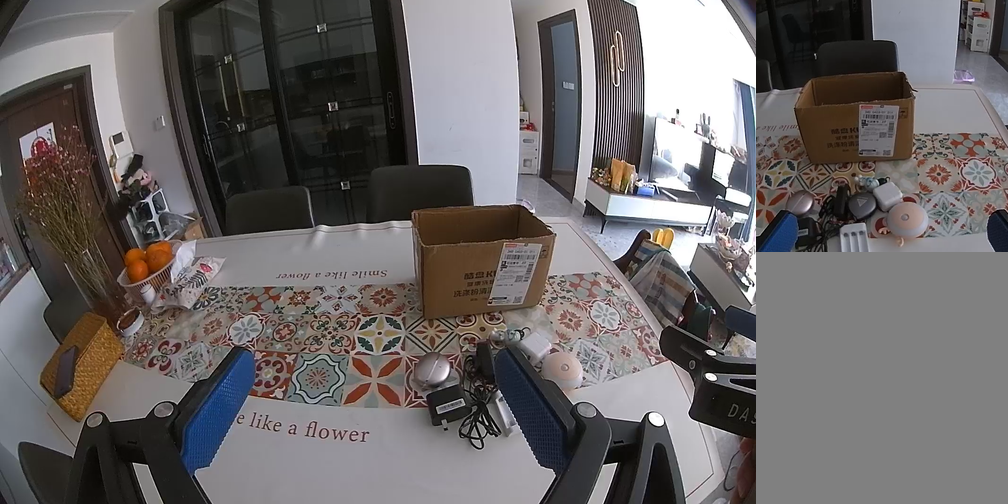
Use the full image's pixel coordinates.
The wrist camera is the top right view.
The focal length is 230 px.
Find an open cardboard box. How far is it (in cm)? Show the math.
Pixel: (855, 121)
Opposite edges: (796, 121), (914, 114)
Size in the image = sqrt((914 - 796)**2 + (121 - 114)**2) = 118 px
Actual size ~ 23.4 cm
Depth = focal length * actual size / size in the image = 230 * 23.4 / 118 = 45.6 cm
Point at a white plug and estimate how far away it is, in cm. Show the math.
Pixel: (887, 198)
Opposite edges: (876, 201), (897, 186)
Size in the image = sqrt((897 - 876)**2 + (201 - 186)**2) = 26 px
Actual size ~ 4.8 cm
Depth = focal length * actual size / size in the image = 230 * 4.8 / 26 = 42.5 cm
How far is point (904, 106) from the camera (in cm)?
42.9
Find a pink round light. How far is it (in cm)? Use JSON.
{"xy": [908, 220], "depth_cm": 36.7}
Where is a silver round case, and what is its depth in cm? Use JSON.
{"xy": [802, 201], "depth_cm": 40.1}
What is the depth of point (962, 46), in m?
3.632
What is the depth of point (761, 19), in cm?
142.8
